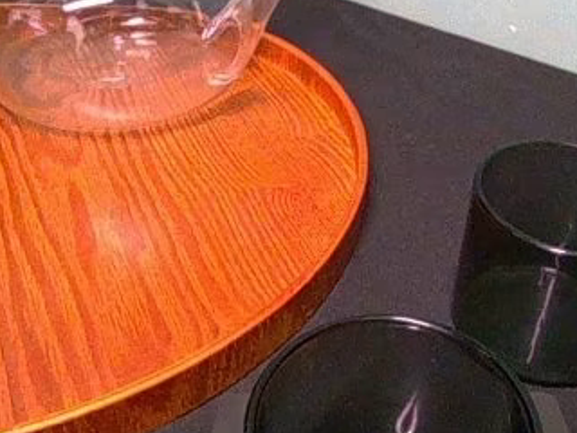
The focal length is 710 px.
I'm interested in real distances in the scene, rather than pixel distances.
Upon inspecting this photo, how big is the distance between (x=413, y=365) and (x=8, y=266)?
169mm

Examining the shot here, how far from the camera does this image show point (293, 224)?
30.0 cm

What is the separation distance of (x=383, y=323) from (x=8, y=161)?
221 mm

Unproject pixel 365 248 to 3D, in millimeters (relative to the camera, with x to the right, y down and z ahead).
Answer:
(32, 13, 295)

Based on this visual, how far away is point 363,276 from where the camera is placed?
28.0 centimetres

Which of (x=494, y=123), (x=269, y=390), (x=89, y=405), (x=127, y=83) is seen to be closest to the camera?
(x=269, y=390)

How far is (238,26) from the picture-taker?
1.081ft

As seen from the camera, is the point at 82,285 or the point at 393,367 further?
the point at 82,285

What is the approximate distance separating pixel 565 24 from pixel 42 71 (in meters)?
0.306

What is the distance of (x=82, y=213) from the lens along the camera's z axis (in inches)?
12.08

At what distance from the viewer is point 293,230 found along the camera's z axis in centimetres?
29.7

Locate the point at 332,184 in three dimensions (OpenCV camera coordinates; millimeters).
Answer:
(21, -14, 324)

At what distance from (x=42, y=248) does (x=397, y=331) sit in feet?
0.531

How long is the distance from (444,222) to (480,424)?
13.9cm

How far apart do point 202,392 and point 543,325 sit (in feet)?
0.360

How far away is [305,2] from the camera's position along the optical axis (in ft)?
1.702

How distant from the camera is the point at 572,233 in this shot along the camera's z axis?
0.861 feet

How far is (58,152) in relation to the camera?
0.344 m

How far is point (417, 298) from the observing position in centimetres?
27.0

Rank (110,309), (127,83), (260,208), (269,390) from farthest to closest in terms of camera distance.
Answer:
(127,83), (260,208), (110,309), (269,390)

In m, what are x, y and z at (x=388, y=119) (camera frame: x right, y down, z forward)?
(0.054, -0.052, 0.378)

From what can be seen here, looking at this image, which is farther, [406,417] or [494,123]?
[494,123]
